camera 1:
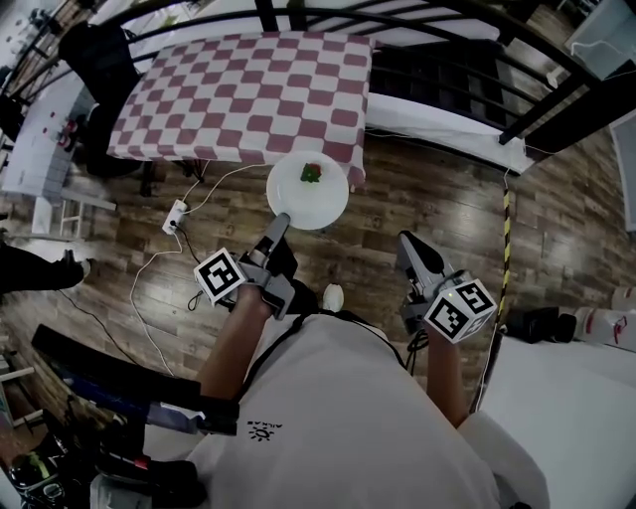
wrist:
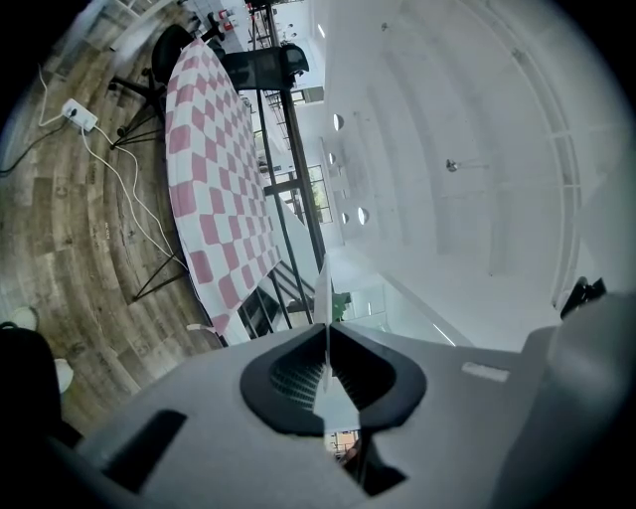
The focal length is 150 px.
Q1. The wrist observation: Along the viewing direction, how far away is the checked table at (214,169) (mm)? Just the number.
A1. 424

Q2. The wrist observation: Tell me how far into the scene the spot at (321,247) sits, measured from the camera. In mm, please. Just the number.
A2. 1093

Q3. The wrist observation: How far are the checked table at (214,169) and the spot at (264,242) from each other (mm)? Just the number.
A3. 432

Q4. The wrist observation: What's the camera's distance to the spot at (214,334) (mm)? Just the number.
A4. 1110

